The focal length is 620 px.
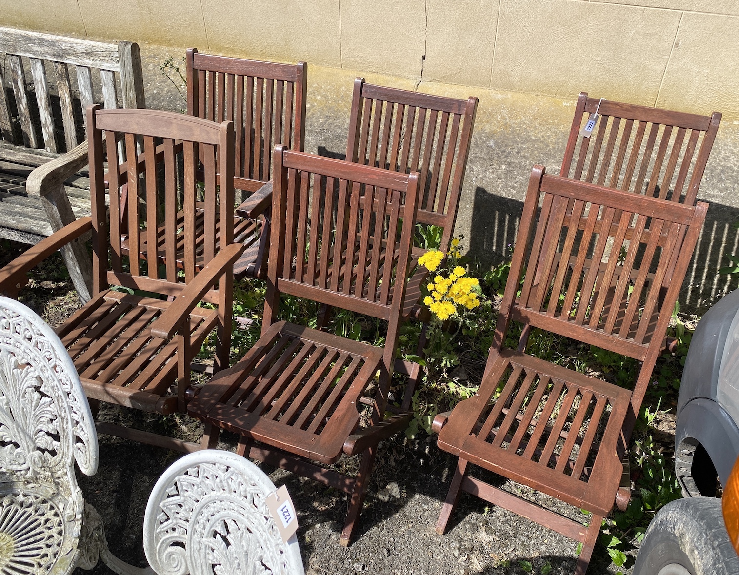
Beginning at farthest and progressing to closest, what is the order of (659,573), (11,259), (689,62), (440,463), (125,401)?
(11,259)
(689,62)
(440,463)
(125,401)
(659,573)

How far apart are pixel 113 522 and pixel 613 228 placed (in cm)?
254

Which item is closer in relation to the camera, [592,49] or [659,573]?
[659,573]

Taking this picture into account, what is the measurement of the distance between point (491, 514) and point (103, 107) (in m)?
3.12

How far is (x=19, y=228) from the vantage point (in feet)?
10.3

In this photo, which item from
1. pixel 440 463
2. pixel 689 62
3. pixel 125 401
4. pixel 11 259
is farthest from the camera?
pixel 11 259

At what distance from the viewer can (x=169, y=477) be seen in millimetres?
1508

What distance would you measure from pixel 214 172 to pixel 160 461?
1.27 m

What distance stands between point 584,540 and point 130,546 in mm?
1692

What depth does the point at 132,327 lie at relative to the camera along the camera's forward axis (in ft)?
8.25

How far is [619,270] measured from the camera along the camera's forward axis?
2.99m

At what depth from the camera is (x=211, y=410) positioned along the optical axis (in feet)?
7.14

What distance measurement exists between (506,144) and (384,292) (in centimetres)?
170

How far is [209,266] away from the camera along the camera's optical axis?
7.51 ft

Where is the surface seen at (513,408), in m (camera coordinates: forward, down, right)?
(2.27, 0.44, 0.53)

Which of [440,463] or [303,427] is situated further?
[440,463]

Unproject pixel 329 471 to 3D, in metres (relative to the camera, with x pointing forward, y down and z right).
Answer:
(2.45, 0.73, -0.16)

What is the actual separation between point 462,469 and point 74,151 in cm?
232

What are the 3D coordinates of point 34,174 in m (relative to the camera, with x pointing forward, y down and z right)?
(2.76, -0.50, -1.49)

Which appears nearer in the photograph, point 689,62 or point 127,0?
point 689,62

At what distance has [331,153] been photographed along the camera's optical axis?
3936 mm

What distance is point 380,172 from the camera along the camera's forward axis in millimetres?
2174

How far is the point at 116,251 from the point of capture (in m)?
2.64
